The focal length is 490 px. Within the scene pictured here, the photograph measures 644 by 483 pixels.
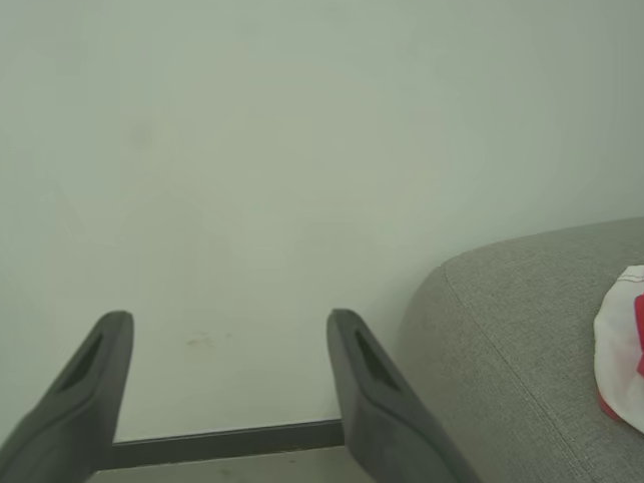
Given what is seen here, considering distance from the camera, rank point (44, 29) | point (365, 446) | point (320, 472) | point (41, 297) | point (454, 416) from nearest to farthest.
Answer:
point (365, 446) < point (454, 416) < point (44, 29) < point (41, 297) < point (320, 472)

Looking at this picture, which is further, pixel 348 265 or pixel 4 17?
pixel 348 265

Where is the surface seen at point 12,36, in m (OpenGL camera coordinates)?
(-0.298, 0.201, -0.456)

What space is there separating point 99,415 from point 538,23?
545 millimetres

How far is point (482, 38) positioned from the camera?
1.672 ft

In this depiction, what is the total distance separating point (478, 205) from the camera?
1.887 feet

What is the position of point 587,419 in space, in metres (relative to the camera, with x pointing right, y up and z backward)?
(0.159, -0.107, -0.300)

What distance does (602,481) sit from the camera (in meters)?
0.27

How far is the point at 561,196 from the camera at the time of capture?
581mm

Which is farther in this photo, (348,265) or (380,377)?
(348,265)

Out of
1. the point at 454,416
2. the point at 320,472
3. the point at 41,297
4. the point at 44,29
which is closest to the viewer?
the point at 454,416

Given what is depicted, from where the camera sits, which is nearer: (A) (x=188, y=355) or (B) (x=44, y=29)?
(B) (x=44, y=29)

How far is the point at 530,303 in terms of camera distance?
40.7cm

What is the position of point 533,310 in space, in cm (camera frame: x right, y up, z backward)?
(16.4, -5.5, -39.9)

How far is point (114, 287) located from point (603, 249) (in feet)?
1.68

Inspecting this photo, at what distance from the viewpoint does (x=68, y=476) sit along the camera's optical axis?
65mm

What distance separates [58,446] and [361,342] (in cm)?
5.7

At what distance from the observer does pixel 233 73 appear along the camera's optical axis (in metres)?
0.50

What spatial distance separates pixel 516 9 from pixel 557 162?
6.35 inches

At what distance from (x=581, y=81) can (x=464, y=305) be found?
0.26m

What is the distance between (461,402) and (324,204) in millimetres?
261

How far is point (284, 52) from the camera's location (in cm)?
49.4

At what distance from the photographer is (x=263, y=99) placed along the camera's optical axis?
0.51m
